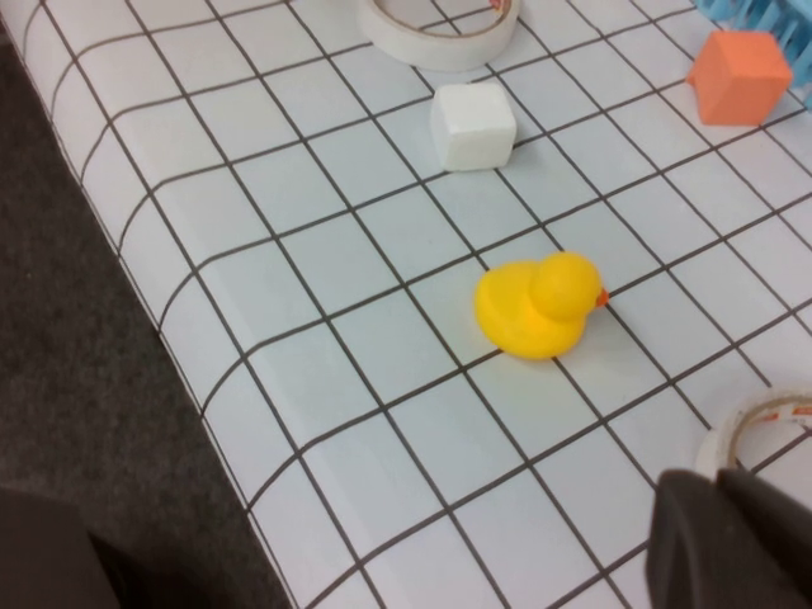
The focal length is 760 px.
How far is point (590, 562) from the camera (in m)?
0.30
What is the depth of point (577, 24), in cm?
47.6
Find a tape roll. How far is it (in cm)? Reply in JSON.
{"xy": [424, 50], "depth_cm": 42.5}
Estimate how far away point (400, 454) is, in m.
0.31
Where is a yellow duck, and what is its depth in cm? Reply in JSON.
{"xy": [530, 305], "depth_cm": 32.8}
